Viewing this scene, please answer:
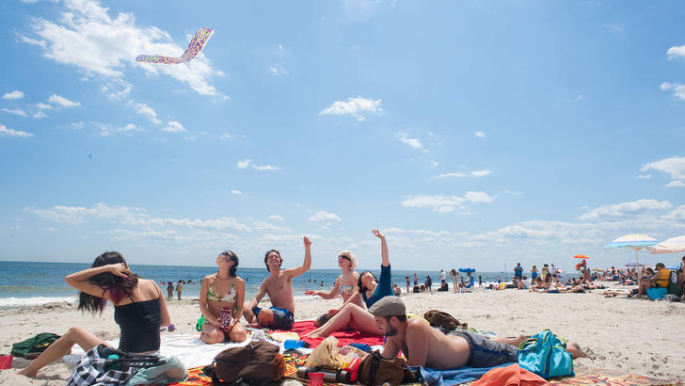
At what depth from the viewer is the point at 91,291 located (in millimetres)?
3389

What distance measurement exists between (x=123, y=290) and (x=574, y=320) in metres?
8.92

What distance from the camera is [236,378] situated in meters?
3.32

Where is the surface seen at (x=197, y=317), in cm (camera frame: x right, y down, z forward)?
(-376, 323, 940)

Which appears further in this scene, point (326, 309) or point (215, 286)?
point (326, 309)

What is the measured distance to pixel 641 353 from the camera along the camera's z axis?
16.3 feet

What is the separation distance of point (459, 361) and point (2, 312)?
1545 cm

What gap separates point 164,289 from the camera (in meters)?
31.3

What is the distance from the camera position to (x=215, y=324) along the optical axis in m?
5.32

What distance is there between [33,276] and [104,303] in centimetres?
5100

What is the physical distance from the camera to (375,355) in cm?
351

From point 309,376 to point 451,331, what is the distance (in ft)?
6.35

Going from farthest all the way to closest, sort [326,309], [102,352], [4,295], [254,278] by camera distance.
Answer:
1. [254,278]
2. [4,295]
3. [326,309]
4. [102,352]

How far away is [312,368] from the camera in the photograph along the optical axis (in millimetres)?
3633

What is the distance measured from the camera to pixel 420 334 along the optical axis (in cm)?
370

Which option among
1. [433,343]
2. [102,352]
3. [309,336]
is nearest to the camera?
[102,352]

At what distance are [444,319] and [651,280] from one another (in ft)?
39.8

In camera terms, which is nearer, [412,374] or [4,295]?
[412,374]

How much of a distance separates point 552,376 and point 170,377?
3.80 meters

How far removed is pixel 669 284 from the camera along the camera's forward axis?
39.6ft

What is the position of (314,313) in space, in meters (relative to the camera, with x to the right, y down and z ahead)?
(-0.77, 3.33, 10.03)

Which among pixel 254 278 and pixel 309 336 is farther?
pixel 254 278

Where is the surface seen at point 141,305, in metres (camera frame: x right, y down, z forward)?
(-1.93, 1.08, 3.49)
